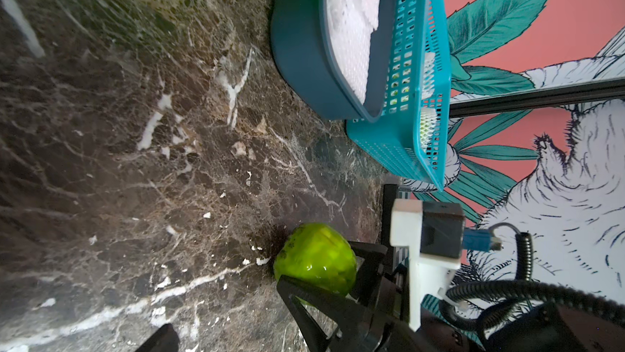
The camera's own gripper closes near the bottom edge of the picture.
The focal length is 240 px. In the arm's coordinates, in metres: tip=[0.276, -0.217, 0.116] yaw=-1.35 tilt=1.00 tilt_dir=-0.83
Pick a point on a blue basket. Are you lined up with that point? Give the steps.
Blue basket: pixel (389, 137)
Where the gripper would land if lowered vertically: (155, 278)
Error right in the picture ≈ 0.264 m
Error up in the picture ≈ 0.115 m
Picture right, in the arm's axes = (cos(yaw), sin(yaw)) = (cos(-1.35), sin(-1.35)) = (0.219, -0.976)
Picture up, in the arm's axes = (-sin(yaw), cos(yaw)) = (0.976, 0.219)
Move = error right × picture right + error up × picture up = 0.264 × (0.219, -0.976) + 0.115 × (0.976, 0.219) = (0.170, -0.232) m
Target = tip + move = (0.276, -0.217) + (0.170, -0.232) = (0.446, -0.449) m
Distance to move = √(0.170² + (-0.232)²) = 0.288 m
Lined up (within 0.02 m)? 0.288 ≥ 0.02, so no
